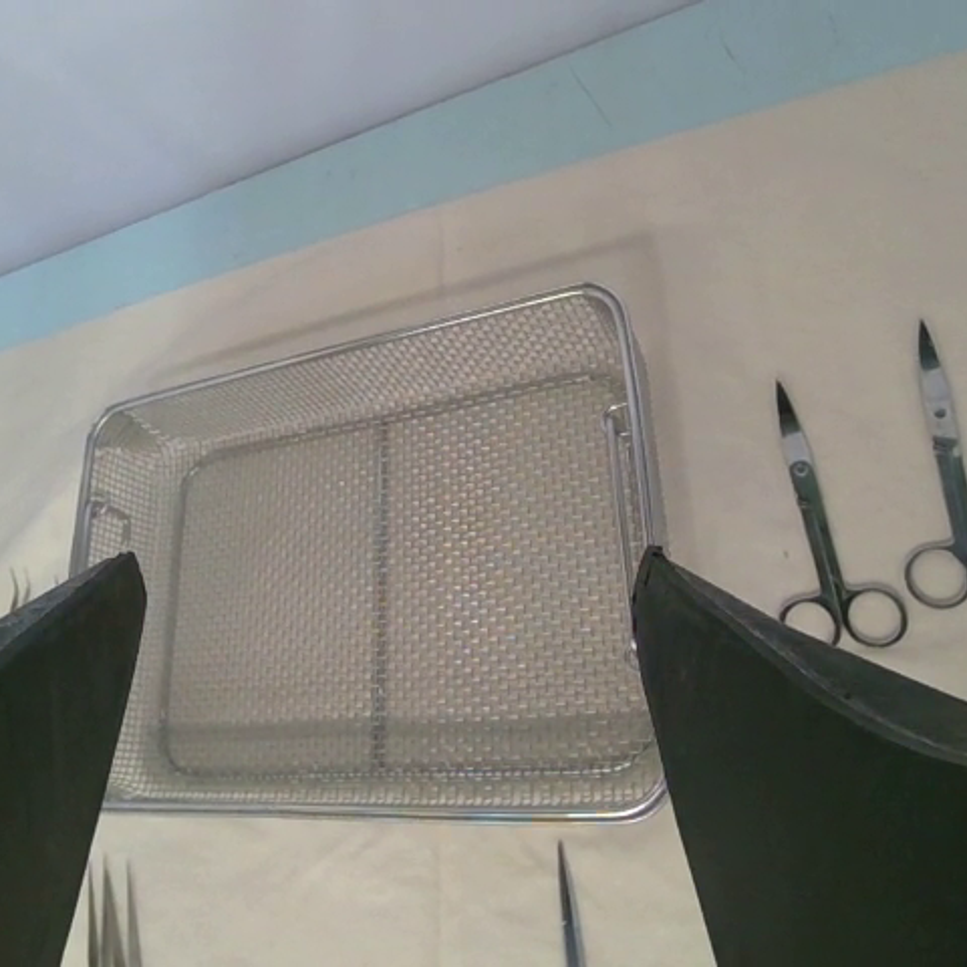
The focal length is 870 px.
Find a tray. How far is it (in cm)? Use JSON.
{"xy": [377, 502], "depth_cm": 52.5}
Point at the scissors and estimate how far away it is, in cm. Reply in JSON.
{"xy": [965, 544], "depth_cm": 37.6}
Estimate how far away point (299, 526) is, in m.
0.547
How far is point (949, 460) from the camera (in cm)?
38.9
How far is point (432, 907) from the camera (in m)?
0.432
